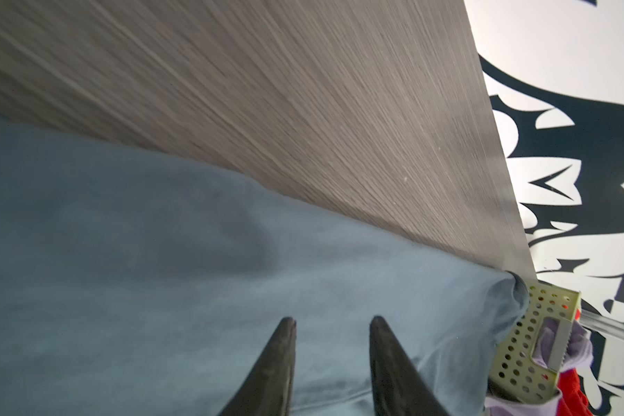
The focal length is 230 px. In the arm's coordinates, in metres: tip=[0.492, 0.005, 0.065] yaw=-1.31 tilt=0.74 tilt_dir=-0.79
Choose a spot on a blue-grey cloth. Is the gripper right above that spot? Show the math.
Blue-grey cloth: at (154, 262)
Going straight down, the gripper lands at: (276, 289)
Error right in the image: about -0.053 m
Error up in the image: about 0.028 m
Image right, in the arm's axes = (cos(yaw), sin(yaw)) = (cos(-1.31), sin(-1.31)) = (0.258, -0.966)
Image up, in the arm's axes = (-sin(yaw), cos(yaw)) = (0.966, 0.258)
Move = error right * image right + error up * image up = -0.053 * (0.258, -0.966) + 0.028 * (0.966, 0.258) = (0.013, 0.058) m
New position = tip + move = (0.492, 0.005) + (0.013, 0.058) = (0.505, 0.063) m
Distance to move = sqrt(0.013^2 + 0.058^2) = 0.059 m
Lined up (within 0.02 m)? 0.059 >= 0.02, so no
